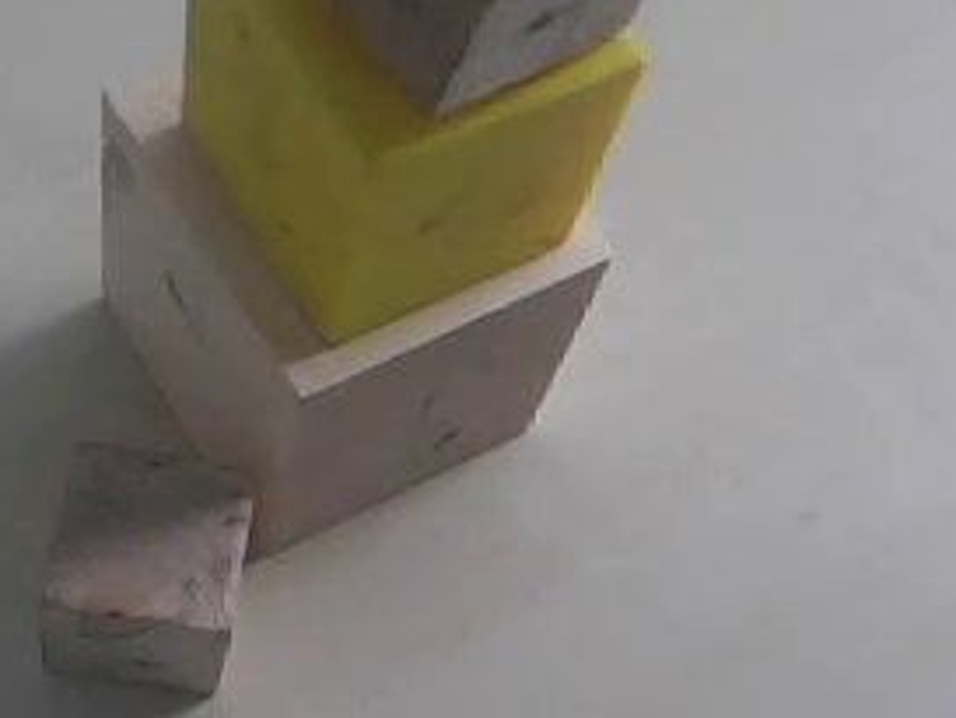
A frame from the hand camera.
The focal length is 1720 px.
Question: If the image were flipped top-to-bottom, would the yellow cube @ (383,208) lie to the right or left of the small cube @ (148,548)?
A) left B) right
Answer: B

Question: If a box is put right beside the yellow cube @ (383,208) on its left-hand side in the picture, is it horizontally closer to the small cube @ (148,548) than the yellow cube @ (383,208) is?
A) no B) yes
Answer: B

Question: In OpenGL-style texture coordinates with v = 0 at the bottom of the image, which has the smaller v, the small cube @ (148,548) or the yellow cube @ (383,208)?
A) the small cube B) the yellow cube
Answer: A

